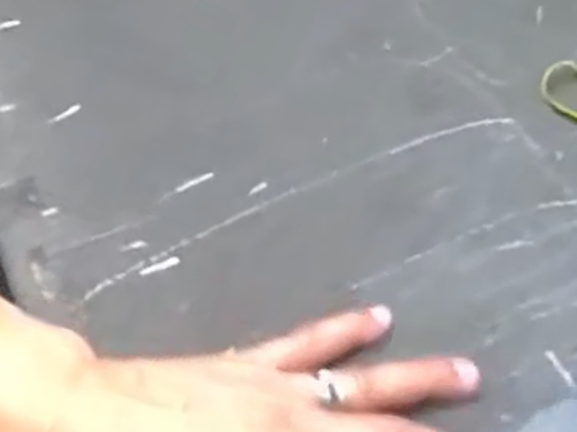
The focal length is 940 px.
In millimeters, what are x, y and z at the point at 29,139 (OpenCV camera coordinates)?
(-137, -41, 507)

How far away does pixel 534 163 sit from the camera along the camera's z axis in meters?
0.484

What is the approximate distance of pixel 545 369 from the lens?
415 millimetres

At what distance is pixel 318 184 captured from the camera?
0.481 m

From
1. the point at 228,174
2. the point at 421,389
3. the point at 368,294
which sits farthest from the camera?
the point at 228,174

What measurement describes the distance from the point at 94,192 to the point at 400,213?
15.6cm

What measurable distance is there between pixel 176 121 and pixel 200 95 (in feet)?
0.086

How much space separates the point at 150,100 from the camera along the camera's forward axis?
535 millimetres

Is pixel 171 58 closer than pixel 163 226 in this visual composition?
No

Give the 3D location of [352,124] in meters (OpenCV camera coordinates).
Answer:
(0.035, -0.050, 0.510)

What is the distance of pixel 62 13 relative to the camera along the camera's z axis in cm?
56.8

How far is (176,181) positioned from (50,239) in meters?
0.069

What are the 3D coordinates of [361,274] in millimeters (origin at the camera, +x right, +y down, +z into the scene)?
(35, 28, 451)

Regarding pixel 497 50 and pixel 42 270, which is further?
pixel 497 50

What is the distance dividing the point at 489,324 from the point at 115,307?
175mm

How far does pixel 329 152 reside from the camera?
498mm

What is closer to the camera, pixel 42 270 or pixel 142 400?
pixel 142 400

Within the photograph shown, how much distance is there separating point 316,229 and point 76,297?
11.9 cm

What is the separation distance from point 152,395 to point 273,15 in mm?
283

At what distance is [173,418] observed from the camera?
0.352 m

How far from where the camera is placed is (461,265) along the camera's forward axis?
1.476ft

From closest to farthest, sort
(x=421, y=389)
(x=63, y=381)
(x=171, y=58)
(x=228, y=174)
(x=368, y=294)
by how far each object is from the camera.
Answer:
(x=63, y=381) < (x=421, y=389) < (x=368, y=294) < (x=228, y=174) < (x=171, y=58)

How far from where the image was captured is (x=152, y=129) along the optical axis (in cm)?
51.9
